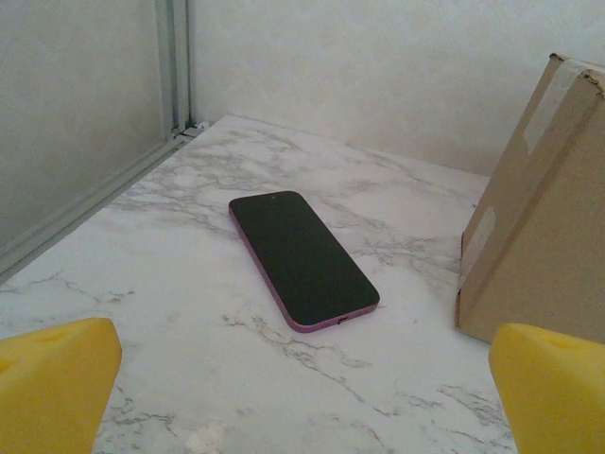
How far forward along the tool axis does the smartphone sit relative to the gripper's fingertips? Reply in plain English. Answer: Looks like 165 mm.
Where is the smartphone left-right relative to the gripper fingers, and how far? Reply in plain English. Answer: Roughly 3 mm to the left for the smartphone.
